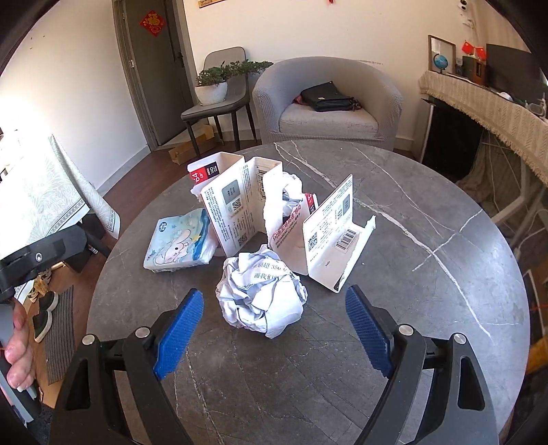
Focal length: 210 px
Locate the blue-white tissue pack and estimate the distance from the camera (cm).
(180,241), 17.0 centimeters
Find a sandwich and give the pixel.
I don't see any sandwich in this image.
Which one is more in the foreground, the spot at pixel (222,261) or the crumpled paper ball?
The crumpled paper ball
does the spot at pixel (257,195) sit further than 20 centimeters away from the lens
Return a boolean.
False
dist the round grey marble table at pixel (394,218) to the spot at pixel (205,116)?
126.5 centimeters
